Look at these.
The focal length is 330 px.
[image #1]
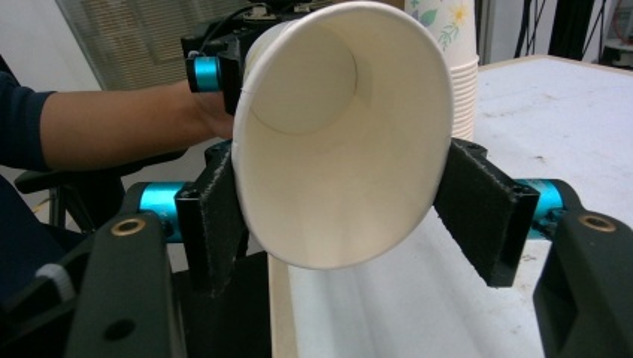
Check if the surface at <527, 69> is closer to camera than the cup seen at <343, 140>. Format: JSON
{"estimate": false}
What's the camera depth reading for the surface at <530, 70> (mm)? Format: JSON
{"estimate_mm": 539}
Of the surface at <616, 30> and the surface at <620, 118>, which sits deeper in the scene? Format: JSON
{"estimate": "surface at <616, 30>"}
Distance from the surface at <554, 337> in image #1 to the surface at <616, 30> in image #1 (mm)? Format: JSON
{"estimate_mm": 3247}
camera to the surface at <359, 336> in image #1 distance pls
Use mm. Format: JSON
{"estimate_mm": 193}
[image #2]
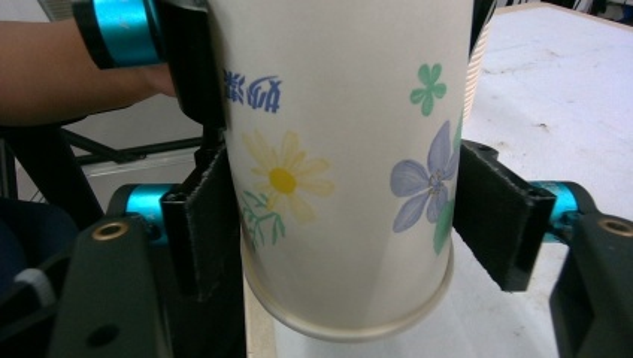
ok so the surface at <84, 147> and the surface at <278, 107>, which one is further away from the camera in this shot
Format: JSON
{"estimate": "surface at <84, 147>"}
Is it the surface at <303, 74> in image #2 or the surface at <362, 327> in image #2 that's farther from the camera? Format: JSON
{"estimate": "surface at <362, 327> in image #2"}
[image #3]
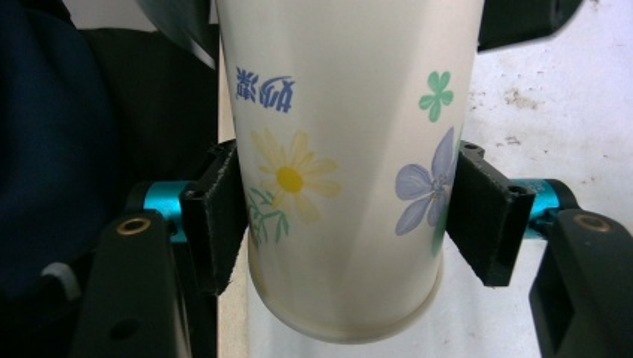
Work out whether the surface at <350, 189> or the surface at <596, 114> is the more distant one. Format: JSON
{"estimate": "surface at <596, 114>"}
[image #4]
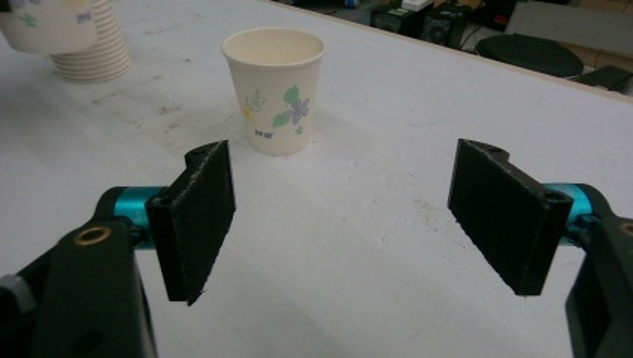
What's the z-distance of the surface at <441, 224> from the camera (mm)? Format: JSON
{"estimate_mm": 217}
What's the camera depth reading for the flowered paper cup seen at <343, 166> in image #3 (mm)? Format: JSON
{"estimate_mm": 70}
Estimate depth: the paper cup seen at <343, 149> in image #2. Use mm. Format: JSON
{"estimate_mm": 67}
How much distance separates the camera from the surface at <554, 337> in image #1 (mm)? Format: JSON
{"estimate_mm": 69}
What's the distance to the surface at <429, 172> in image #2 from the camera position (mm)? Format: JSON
{"estimate_mm": 76}
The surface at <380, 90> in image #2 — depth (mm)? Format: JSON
{"estimate_mm": 63}
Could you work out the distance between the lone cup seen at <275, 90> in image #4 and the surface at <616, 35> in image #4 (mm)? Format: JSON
{"estimate_mm": 1861}
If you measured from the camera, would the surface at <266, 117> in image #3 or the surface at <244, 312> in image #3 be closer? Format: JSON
{"estimate": "surface at <266, 117> in image #3"}
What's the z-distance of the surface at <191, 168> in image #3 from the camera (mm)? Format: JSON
{"estimate_mm": 308}
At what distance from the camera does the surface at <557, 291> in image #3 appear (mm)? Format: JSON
{"estimate_mm": 67}
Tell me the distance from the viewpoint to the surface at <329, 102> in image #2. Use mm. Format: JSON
{"estimate_mm": 63}
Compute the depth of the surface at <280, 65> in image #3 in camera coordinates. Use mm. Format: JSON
{"estimate_mm": 63}
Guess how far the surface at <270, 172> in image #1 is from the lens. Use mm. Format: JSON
{"estimate_mm": 123}
